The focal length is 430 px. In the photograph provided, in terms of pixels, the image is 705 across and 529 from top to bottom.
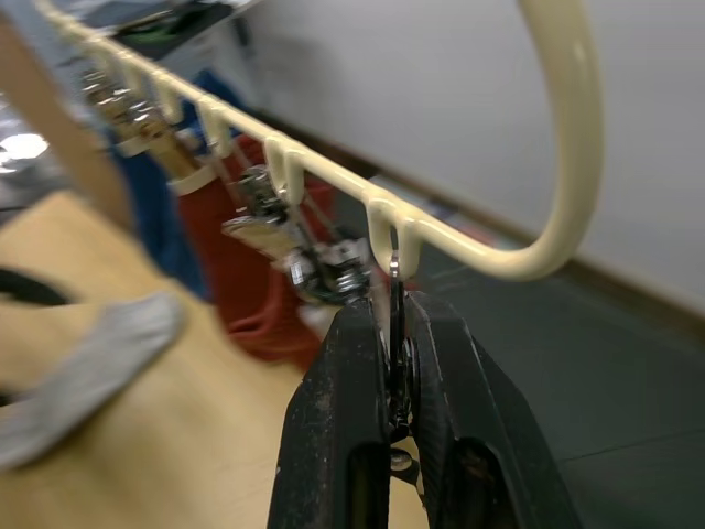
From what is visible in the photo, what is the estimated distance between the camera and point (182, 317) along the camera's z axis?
15.91 inches

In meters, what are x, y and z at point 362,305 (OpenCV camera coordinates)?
(0.002, 0.008, 0.084)

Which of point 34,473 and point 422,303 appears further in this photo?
point 34,473

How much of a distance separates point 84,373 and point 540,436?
0.42 m

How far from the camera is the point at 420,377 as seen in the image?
7.4 cm

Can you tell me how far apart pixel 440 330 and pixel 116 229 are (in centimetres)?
53.8

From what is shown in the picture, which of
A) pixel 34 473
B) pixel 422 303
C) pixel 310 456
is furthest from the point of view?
pixel 34 473

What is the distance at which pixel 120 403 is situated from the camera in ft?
1.21

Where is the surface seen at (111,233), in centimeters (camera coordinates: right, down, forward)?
(-28.9, -3.6, 51.4)

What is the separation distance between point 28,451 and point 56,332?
12.9 centimetres

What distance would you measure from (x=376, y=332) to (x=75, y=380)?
0.40 m

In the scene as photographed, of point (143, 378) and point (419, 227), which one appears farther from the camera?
point (143, 378)

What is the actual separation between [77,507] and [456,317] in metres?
0.38

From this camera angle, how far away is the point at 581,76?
0.235 ft

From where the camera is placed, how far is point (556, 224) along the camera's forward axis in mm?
75

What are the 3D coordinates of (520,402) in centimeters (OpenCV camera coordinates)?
(2.6, 2.1, 6.6)

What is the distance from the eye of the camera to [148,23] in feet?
3.21

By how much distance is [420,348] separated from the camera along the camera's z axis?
0.249 feet

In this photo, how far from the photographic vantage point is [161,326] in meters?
0.40

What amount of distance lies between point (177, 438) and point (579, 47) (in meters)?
0.38

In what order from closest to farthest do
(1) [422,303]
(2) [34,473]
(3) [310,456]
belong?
(3) [310,456] < (1) [422,303] < (2) [34,473]

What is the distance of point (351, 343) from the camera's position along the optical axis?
73mm
